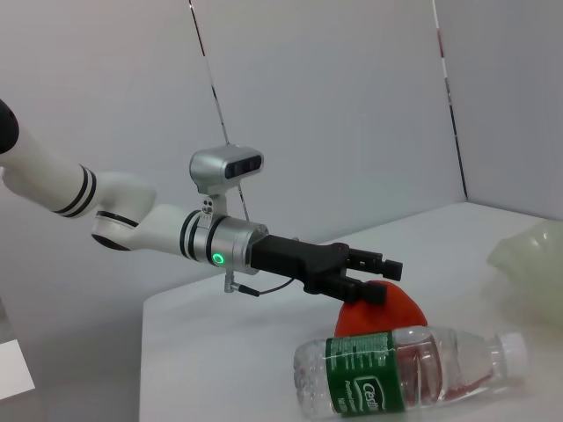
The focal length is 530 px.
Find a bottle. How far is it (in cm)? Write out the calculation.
Position in the image: (401, 369)
Edges: (296, 384), (526, 352)
Apparent size = √((526 − 296)² + (384 − 352)²) = 232 px
Actual size ≈ 18.2 cm
Distance = focal length × actual size / apparent size = 530 × 18.2 / 232 = 41.6 cm
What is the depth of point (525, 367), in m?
0.420
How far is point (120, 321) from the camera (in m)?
0.872
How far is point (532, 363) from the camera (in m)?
0.442
